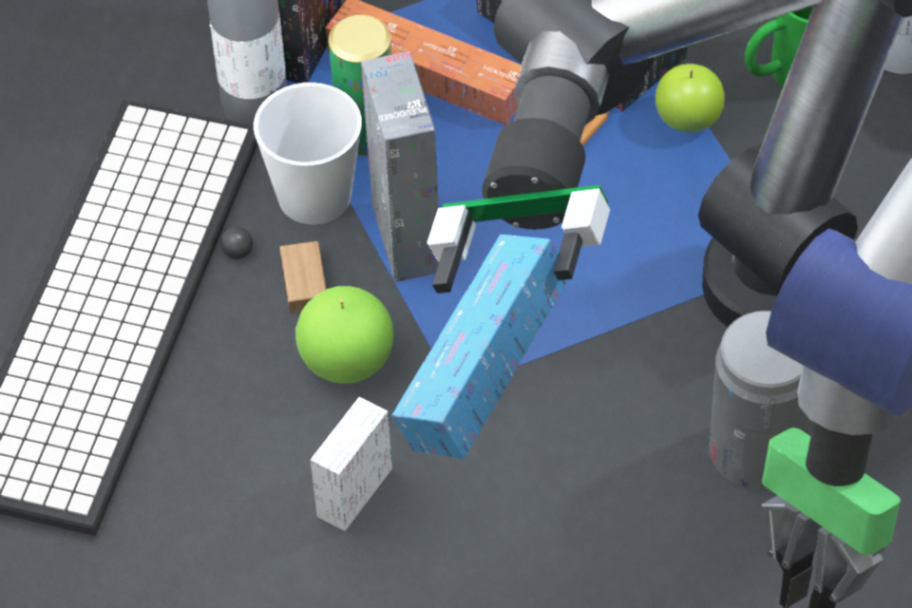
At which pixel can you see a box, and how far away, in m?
(480,347), 2.134 m

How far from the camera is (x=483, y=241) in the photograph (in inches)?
101.09

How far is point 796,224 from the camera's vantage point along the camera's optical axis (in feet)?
7.882

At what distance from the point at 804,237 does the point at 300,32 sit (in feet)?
1.666

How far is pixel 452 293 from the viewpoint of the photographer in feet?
8.319

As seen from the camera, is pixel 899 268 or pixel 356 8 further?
pixel 356 8

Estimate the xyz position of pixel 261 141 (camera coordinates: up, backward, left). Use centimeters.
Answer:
(13.9, -253.2, 16.5)

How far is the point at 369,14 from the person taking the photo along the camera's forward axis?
2.678 m

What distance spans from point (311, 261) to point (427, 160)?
0.173 m

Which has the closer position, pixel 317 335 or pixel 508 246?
pixel 508 246

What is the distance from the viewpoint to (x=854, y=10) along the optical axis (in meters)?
2.279

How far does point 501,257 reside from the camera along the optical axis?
2192 mm

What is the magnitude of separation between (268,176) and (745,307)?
44.5 cm

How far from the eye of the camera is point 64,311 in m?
2.514

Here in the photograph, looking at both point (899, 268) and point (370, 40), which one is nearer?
point (899, 268)

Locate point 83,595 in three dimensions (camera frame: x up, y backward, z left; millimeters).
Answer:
(-231, -2367, 296)

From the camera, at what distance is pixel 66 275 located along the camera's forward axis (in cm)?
253.7

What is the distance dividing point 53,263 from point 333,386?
0.892 feet
